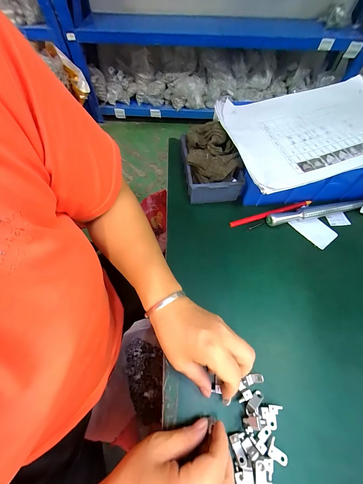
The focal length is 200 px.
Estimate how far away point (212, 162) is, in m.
0.344
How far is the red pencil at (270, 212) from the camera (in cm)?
36.4
